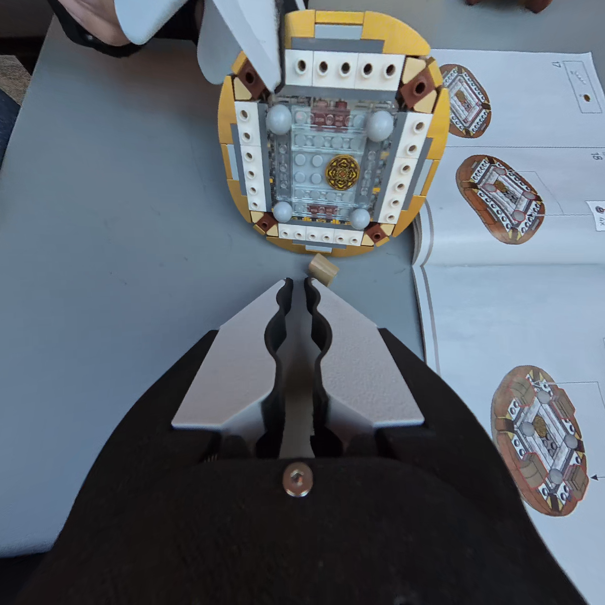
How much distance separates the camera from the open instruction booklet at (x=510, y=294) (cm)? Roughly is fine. 16 cm
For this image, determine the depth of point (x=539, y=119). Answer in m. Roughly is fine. 0.20 m
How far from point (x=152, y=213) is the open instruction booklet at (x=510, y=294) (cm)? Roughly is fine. 23 cm
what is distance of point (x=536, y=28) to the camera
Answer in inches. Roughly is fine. 9 in
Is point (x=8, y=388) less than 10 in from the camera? yes
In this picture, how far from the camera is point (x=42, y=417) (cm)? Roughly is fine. 13 cm
